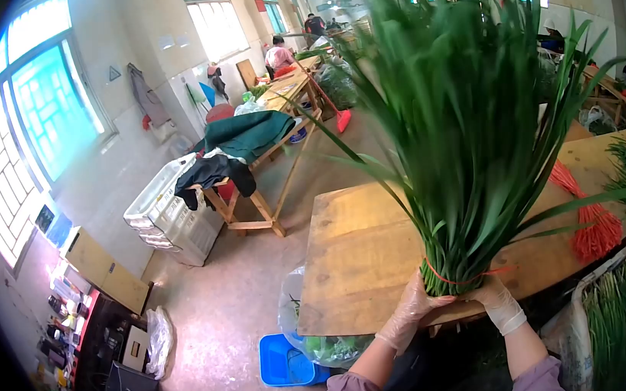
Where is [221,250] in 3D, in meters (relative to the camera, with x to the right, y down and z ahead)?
(-0.675, 0.409, 1.607)

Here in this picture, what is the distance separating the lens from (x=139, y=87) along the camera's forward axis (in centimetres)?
170.9

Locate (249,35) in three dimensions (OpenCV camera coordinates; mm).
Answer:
(-1413, -3306, 3963)

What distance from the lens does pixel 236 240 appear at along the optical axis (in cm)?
162.5

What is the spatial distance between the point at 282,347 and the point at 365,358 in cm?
77.2

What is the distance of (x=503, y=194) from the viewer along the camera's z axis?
167 millimetres

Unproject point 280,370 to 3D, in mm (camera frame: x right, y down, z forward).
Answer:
(-160, 781, 823)

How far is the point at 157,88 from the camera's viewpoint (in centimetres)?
198.2

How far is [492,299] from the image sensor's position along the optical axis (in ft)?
1.00

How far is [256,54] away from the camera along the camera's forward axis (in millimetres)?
4119

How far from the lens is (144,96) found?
5.813ft

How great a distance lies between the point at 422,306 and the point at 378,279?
0.14 metres

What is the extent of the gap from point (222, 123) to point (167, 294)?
4.463 ft

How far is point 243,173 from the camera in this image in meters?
1.12

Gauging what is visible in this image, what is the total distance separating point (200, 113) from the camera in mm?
2387

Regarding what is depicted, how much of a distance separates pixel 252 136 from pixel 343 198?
32.35 inches

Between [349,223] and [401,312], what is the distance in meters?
0.30
